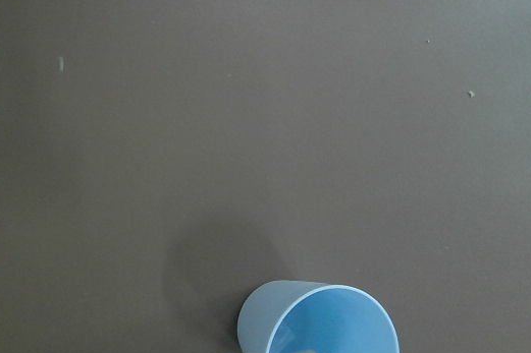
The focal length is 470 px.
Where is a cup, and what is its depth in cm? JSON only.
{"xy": [340, 334], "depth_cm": 29.0}
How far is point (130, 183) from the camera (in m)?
0.301
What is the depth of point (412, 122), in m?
0.377
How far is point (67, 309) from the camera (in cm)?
27.9
